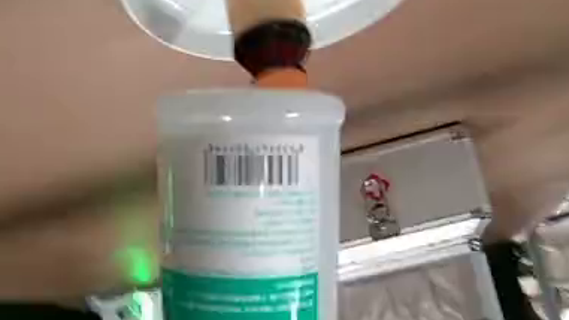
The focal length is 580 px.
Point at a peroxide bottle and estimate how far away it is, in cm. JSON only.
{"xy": [247, 154], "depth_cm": 12.3}
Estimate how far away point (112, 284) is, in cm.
123.0
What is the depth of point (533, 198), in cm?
124.4
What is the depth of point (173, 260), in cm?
13.2
